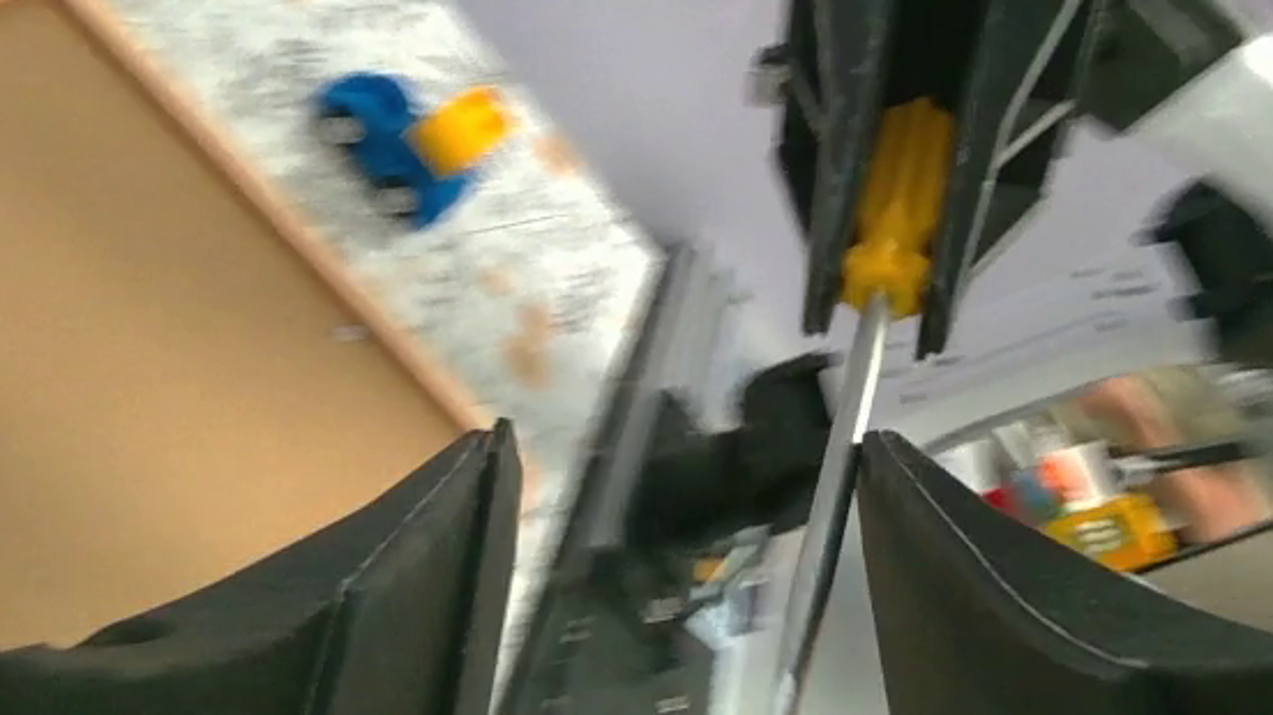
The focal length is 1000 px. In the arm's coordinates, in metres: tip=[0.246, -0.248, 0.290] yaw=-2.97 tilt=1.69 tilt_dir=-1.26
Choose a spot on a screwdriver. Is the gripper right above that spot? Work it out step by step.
Screwdriver: pixel (882, 280)
Going straight down, the gripper lands: below the image
Gap right in the image: about 0.018 m
Gap up in the image: about 0.034 m
Image right, in the arm's axes = (cos(yaw), sin(yaw)) = (cos(-2.97), sin(-2.97)) = (-0.985, -0.171)
Image up, in the arm's axes = (-sin(yaw), cos(yaw)) = (0.171, -0.985)
Move = gap right * image right + gap up * image up = 0.018 * (-0.985, -0.171) + 0.034 * (0.171, -0.985) = (-0.012, -0.037) m
Target = tip + move = (0.246, -0.248) + (-0.012, -0.037) = (0.234, -0.285) m
Distance to move = sqrt((-0.012)^2 + (-0.037)^2) = 0.039 m
Lined up (within 0.02 m)? 0.039 >= 0.02, so no
